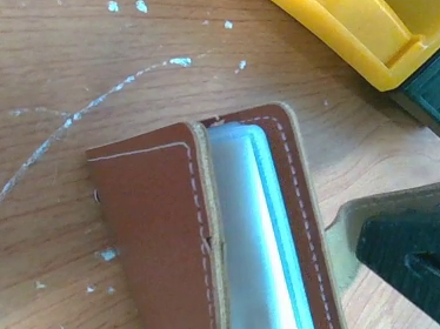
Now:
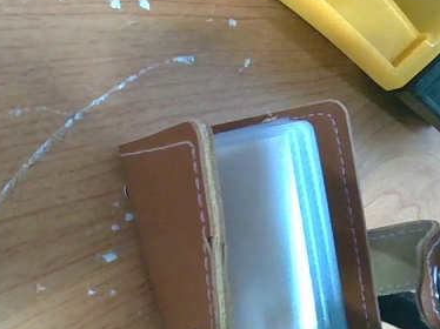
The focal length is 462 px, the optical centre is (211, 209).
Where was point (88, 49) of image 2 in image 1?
[87, 51]
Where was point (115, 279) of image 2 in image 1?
[114, 276]
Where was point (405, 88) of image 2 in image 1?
[398, 89]
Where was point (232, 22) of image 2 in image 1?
[228, 25]
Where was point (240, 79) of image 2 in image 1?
[236, 80]
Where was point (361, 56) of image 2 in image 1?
[355, 58]
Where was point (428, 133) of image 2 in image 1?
[423, 134]
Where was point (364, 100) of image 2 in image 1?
[359, 101]
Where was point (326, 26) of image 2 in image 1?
[320, 28]
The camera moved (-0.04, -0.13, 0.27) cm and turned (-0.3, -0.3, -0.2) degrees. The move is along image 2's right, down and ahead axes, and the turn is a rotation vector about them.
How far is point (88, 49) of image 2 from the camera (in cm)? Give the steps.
Same point in image 1: (87, 51)
Lens distortion: small
Without the rotation = (87, 51) rotated by (0.3, 0.3, 0.2) degrees = (90, 48)
Disparity in x = 90 − 88 = 2 px, too small to triangulate
Estimated depth ≈ 15.0 cm
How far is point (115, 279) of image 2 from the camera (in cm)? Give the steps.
Same point in image 1: (114, 276)
Lens distortion: small
Without the rotation = (114, 276) rotated by (0.3, 0.3, 0.2) degrees = (116, 273)
Disparity in y = 273 − 279 = -6 px, too small to triangulate
Estimated depth ≈ 15.4 cm
